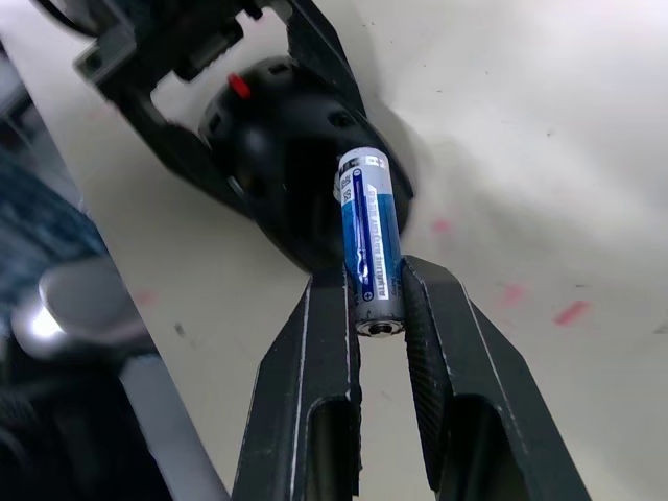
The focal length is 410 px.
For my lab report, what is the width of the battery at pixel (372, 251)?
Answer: 13mm
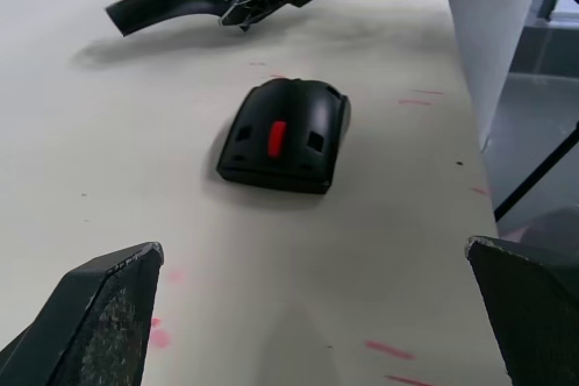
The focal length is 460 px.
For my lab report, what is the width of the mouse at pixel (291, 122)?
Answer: 58mm
